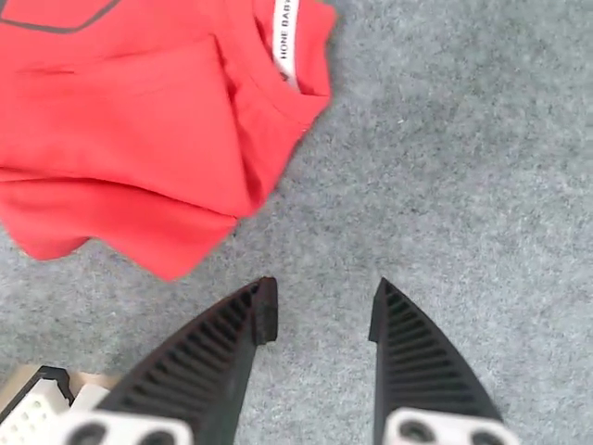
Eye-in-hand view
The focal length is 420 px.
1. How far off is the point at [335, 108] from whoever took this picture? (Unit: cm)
Close to 23.3 cm.
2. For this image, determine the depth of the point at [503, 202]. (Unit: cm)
Somewhere near 26.3 cm.
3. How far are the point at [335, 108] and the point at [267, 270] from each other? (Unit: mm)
Straight line: 104 mm.
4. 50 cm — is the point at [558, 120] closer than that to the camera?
Yep.
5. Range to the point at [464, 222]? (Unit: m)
0.263 m from the camera.
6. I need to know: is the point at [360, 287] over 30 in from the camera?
Nope.
